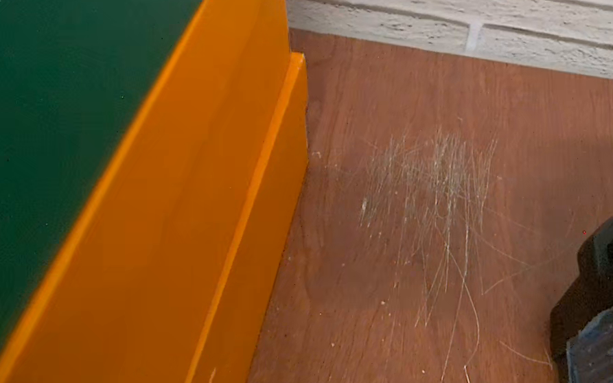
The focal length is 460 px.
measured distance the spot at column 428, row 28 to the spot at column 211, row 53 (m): 0.39
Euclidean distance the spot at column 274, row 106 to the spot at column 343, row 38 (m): 0.24
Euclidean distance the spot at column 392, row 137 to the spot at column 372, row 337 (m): 0.18
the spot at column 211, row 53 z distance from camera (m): 0.19
